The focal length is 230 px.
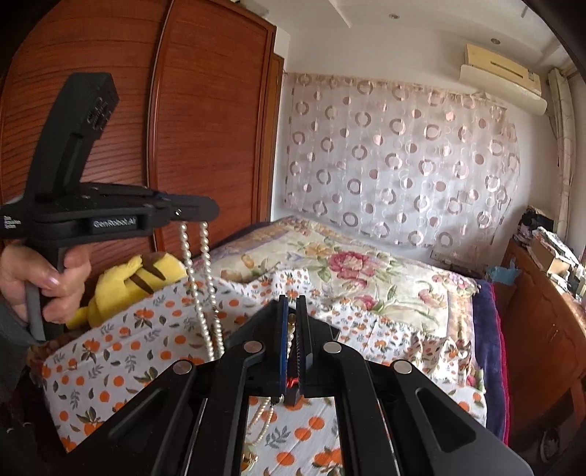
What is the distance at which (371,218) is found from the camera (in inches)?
79.96

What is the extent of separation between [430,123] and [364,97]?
2.101ft

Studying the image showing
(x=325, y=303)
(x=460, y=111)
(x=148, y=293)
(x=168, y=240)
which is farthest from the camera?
(x=460, y=111)

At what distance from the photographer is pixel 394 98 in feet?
4.965

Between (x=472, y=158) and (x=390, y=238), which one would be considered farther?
(x=390, y=238)

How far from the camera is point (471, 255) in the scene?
5.139 feet

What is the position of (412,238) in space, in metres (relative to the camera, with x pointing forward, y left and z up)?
(1.875, -1.113, 0.073)

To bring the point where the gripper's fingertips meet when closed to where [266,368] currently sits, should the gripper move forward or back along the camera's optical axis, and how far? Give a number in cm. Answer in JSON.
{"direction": "back", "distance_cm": 5.7}

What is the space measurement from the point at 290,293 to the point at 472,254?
5.846ft

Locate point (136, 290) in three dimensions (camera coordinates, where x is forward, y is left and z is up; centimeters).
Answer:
(54.7, 46.2, -12.9)

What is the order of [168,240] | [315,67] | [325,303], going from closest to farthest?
[325,303] < [168,240] < [315,67]

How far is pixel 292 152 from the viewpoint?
2.207m

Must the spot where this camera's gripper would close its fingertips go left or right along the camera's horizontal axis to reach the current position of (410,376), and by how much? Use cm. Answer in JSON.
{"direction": "right", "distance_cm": 3.9}

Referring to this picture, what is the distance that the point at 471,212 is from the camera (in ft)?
4.860

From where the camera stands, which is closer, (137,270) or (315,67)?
(137,270)

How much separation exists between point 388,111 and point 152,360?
2.178 meters

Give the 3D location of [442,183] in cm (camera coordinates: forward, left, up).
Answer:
(156.8, -129.2, 54.5)

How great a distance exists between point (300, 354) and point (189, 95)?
1091mm

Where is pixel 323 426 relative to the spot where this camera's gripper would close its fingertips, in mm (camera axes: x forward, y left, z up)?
(95, -40, -198)

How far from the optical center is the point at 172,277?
638 millimetres

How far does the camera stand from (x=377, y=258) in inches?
48.83

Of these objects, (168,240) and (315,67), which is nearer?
(168,240)

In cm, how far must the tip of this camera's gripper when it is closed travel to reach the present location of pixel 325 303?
73.4

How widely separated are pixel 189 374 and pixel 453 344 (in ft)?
2.805

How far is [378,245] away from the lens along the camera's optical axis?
2076 mm

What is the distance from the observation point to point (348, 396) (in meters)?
0.055

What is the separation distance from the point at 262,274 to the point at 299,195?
4.952ft
